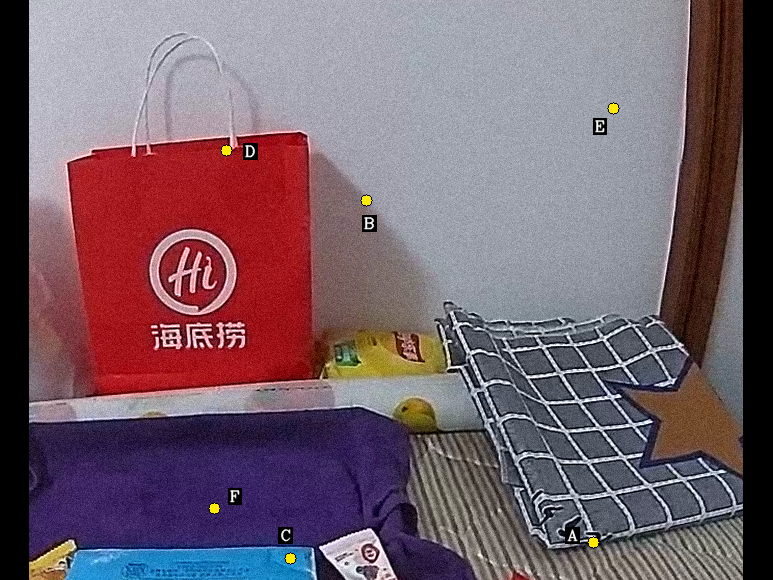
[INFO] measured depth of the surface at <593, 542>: 454 millimetres
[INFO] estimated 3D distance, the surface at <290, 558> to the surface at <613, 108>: 610 millimetres
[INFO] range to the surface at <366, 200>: 702 millimetres
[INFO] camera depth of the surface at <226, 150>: 554 millimetres
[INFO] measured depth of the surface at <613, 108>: 704 millimetres
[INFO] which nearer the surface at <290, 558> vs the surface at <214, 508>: The surface at <290, 558>
